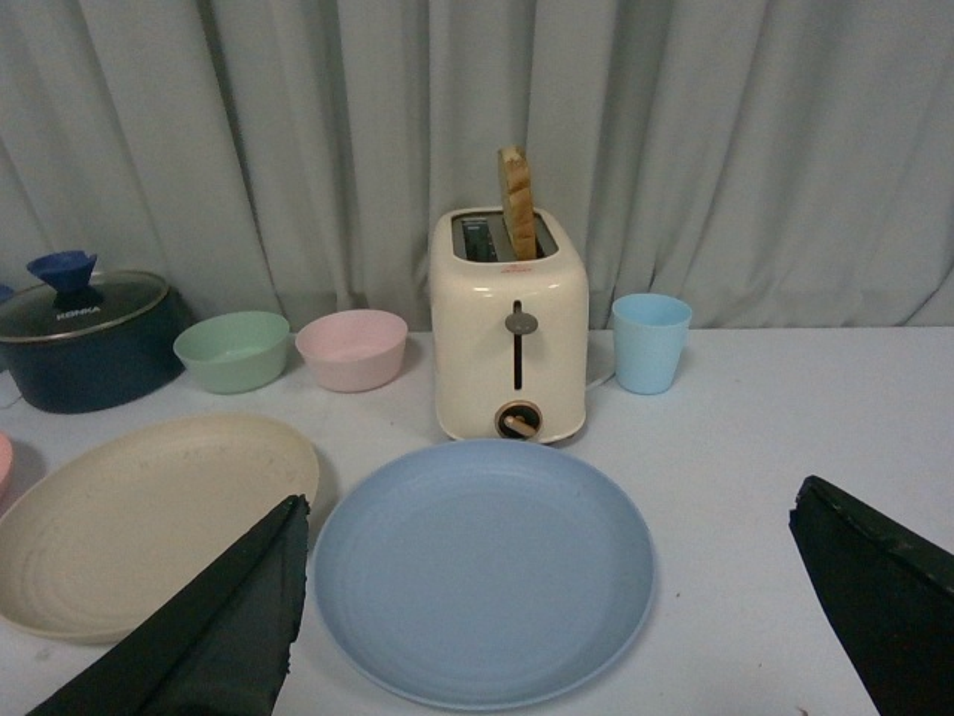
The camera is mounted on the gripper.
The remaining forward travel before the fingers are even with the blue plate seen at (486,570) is 0.206 m.
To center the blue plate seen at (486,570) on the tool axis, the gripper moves 0.002 m to the left and 0.256 m down.
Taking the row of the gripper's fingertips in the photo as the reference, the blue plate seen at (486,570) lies below it.
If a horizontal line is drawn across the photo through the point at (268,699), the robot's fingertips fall above it.
